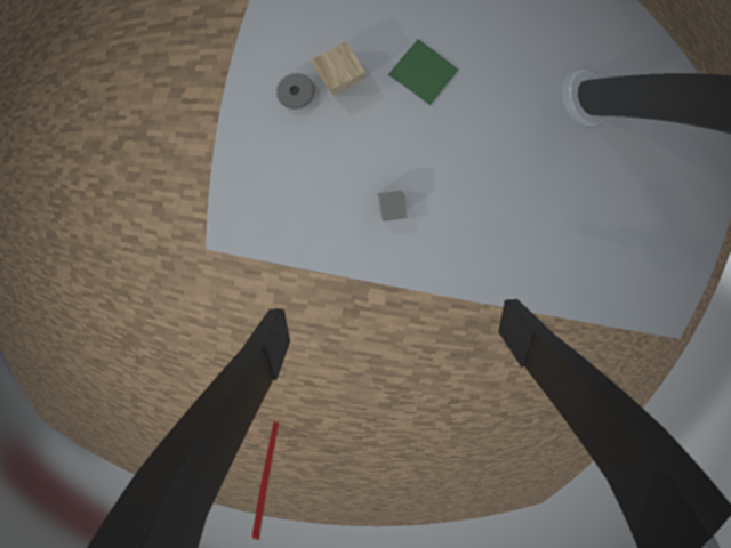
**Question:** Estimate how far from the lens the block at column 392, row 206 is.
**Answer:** 357 mm

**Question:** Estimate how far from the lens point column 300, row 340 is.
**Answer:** 1579 mm

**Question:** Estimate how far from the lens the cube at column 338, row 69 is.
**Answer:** 272 mm

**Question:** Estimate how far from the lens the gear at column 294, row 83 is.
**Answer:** 299 mm

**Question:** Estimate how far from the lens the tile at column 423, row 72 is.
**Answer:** 309 mm

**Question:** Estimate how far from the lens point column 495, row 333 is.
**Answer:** 1631 mm

